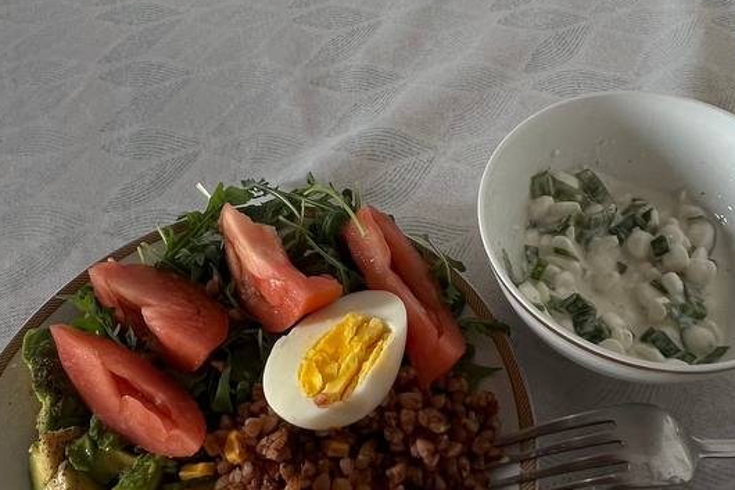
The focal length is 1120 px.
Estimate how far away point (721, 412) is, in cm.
40.9
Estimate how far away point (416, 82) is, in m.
0.543
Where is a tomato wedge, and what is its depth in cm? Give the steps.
Pixel: (411, 286)
Edges: (361, 210), (450, 368)
Span in the image = √((450 - 361)² + (368 - 210)²) = 181 px
Actual span ≈ 6.5 cm
Depth = focal length · actual span / span in the image = 1120 · 6.5 / 181 = 40.2 cm
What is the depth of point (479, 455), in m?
0.368
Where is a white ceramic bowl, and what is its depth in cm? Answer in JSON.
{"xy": [710, 178], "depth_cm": 45.1}
